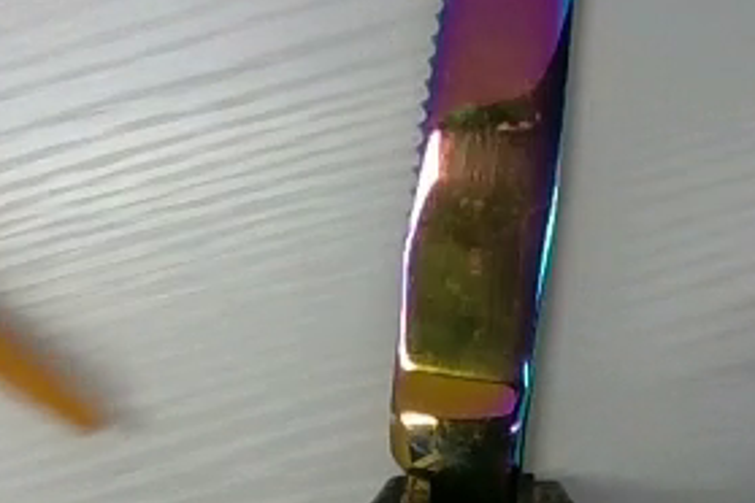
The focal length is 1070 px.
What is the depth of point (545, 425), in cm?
14.9
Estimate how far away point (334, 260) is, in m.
0.15
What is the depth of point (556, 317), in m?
0.15
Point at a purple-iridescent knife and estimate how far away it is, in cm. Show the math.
Pixel: (477, 239)
Edges: (397, 349), (532, 361)
Size in pixels = √((532 - 397)² + (361 - 349)²) = 136 px
Physical size ≈ 1.8 cm
Depth = focal length × physical size / size in pixels = 1070 × 1.8 / 136 = 14.2 cm
